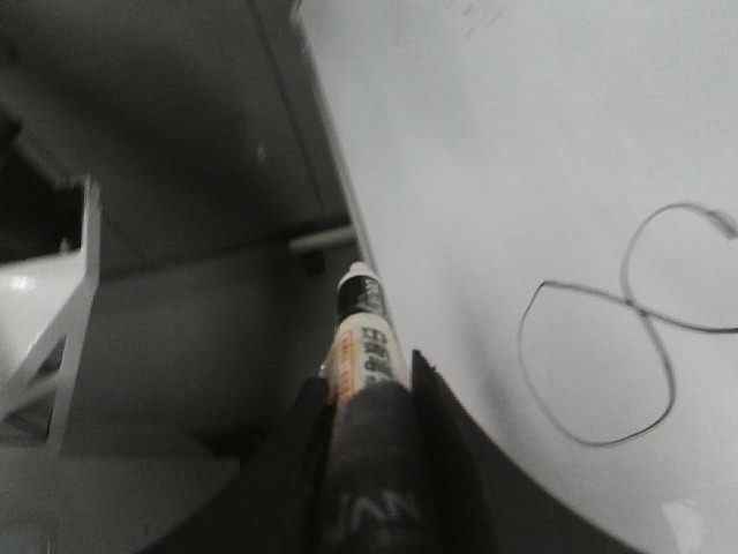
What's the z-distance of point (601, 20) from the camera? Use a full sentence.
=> The camera's distance to point (601, 20) comes out to 12.7 inches.
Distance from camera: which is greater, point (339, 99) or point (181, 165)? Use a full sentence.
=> Out of point (339, 99) and point (181, 165), the one further from the camera is point (181, 165).
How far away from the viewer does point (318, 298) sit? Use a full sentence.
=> From the viewpoint of this photo, point (318, 298) is 52.4 inches away.
